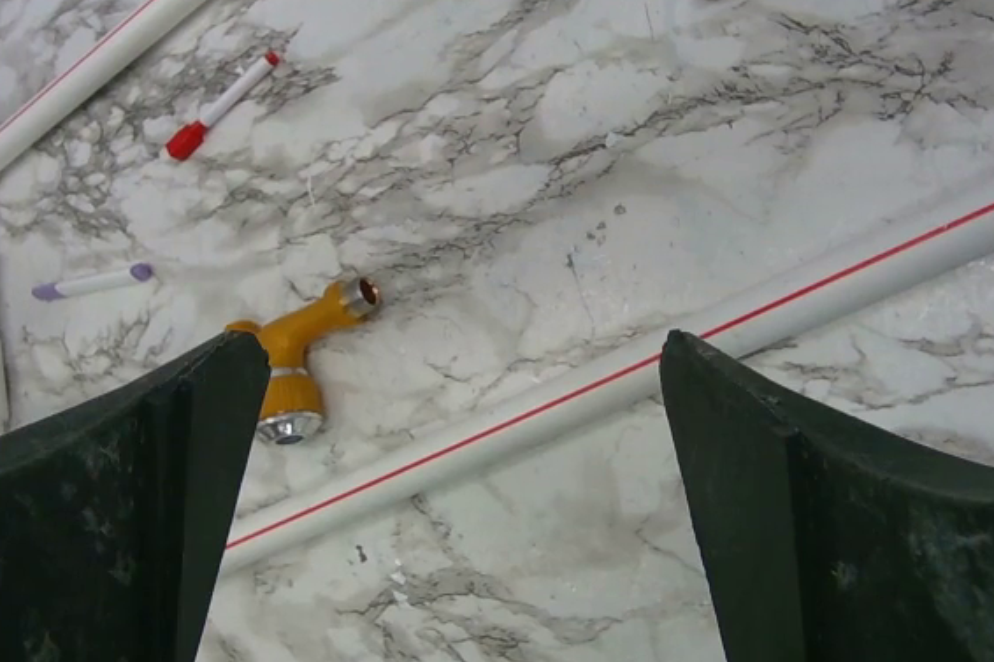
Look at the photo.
When the white pipe @ (989, 218) is dragged toward the photo's centre, which side of it leads, right or left?

left

Hand placement for shoving the white pipe @ (989, 218) toward the gripper: right or left side of it, from the camera's view?

right

Zoomed in at the bottom of this image and scrolling up, which of the mustard-orange faucet @ (294, 413) or the white pipe @ (989, 218) comes into view first?

the mustard-orange faucet

